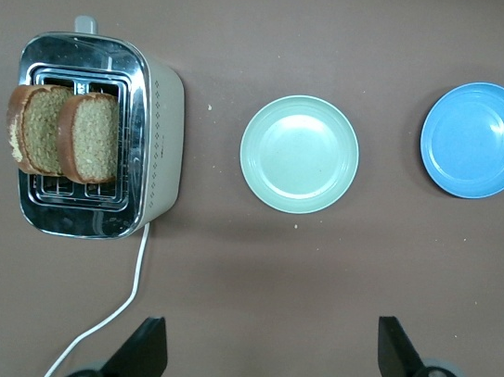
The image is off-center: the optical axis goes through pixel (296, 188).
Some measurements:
Q: Vector, fingertips to the bread slice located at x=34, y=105, camera axes x right, y down, z forward, millimeters.
A: -279, -154, 230
Q: Report the 3D vector pointing from the gripper's fingertips to the toaster. Axes: x right, y down, z forward. Units: millimeters.
A: -239, -212, 256
